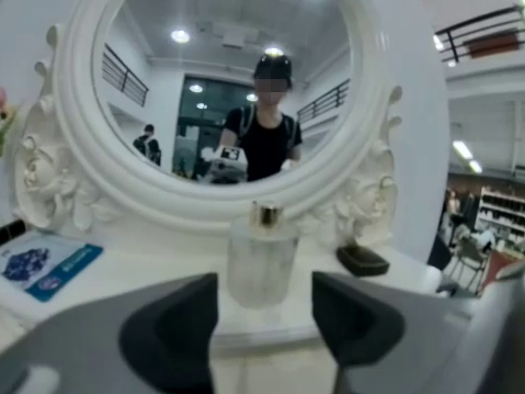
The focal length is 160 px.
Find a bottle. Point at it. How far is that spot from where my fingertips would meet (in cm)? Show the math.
Where the fingertips would meet: at (274, 267), depth ≈ 11.0 cm
Bottle: at (262, 256), depth ≈ 13.0 cm
Forward = object depth - fingertip depth = 13.0 - 11.0 = 2.0 cm
Right of the fingertips ≈ -0.8 cm
Down from the fingertips ≈ -0.1 cm
Straight-line distance = √(forward² + right² + down²) = √(2.0² + (-0.8)² + (-0.1)²) = 2.2 cm
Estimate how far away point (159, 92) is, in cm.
350.6
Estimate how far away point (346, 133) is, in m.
0.217
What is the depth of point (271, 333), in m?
0.110
